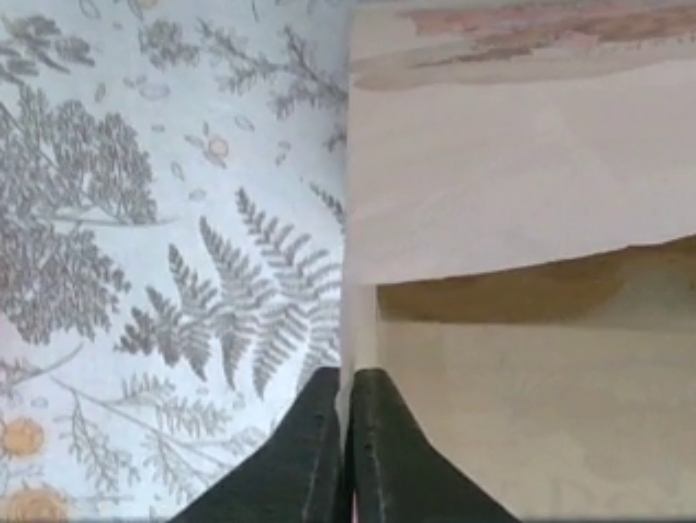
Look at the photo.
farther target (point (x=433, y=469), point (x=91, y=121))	point (x=91, y=121)
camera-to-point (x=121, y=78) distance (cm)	36.4
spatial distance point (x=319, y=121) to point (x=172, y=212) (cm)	7.1
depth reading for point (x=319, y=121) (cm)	36.8
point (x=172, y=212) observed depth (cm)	38.3
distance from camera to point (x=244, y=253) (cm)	38.9
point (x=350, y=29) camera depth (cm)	35.4
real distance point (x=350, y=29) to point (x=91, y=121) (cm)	10.8
